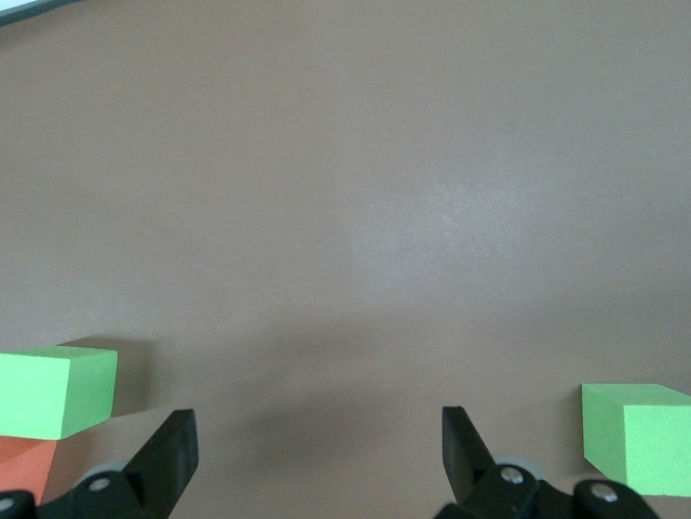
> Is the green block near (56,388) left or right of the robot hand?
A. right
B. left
B
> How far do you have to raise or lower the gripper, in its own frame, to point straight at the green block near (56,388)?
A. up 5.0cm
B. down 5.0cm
B
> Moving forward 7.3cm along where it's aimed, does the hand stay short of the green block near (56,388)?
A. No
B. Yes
B
